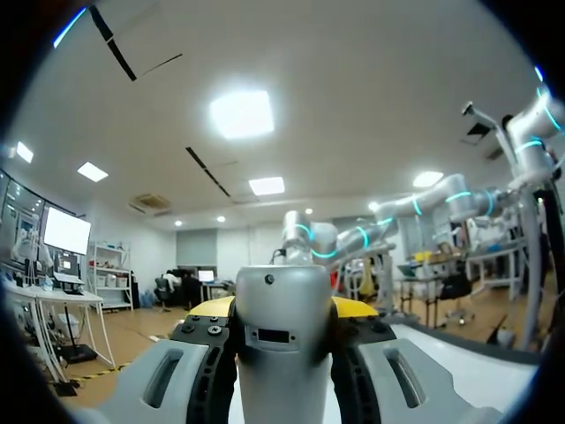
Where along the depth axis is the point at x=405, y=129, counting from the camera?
That's 202.0 cm.
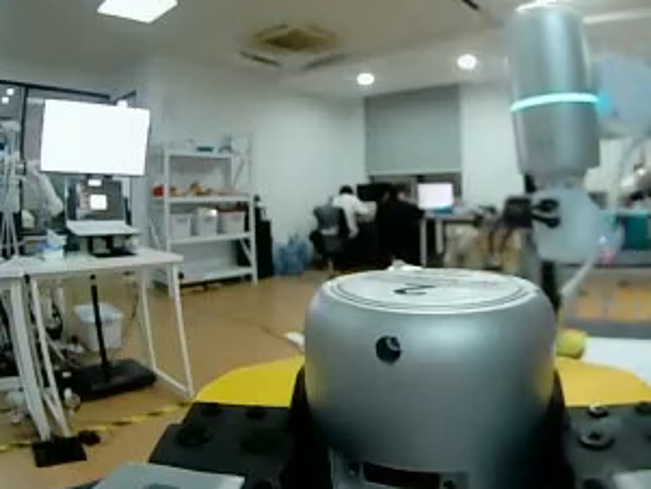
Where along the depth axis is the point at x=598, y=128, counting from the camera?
That's 41.8 cm.
